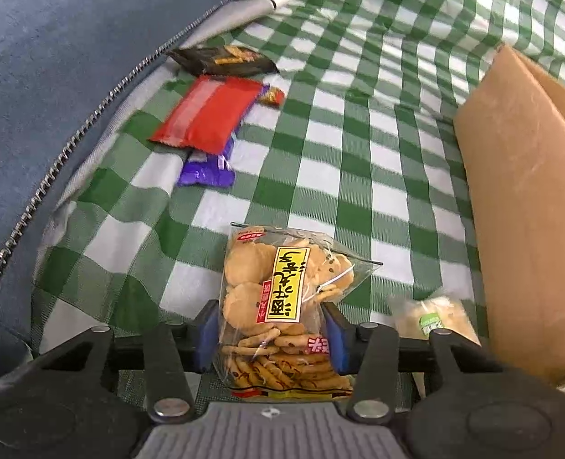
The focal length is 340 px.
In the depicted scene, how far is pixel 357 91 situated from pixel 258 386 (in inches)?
12.92

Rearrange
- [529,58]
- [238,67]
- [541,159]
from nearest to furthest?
[541,159] < [238,67] < [529,58]

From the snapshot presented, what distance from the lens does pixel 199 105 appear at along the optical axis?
224mm

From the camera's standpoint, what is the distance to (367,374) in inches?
2.84

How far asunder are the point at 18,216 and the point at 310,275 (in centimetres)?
14.5

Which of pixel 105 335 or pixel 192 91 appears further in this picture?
pixel 192 91

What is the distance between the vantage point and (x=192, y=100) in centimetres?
22.6

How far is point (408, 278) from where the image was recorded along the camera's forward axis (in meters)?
0.226

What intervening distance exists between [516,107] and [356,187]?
0.179 m

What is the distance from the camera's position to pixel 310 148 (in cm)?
27.8

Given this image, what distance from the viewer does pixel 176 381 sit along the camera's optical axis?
0.067 m

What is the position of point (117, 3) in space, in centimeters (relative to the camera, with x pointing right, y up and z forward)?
(-10.9, 15.0, 16.8)

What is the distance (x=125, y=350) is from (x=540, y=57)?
0.725 metres

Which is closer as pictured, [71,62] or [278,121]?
[71,62]

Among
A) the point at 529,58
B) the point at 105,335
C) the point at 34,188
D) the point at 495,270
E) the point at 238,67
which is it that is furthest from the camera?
the point at 529,58

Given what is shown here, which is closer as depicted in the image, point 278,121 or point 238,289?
point 238,289

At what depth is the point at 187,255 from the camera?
0.193m

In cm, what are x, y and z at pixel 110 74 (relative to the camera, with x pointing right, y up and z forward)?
(-12.0, 10.9, 19.8)

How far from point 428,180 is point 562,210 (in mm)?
144

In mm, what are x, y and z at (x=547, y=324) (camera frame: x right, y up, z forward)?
(167, -60, 159)

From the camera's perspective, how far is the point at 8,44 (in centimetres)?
9.9

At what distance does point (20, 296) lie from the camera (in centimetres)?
12.9

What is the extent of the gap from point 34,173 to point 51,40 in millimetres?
72
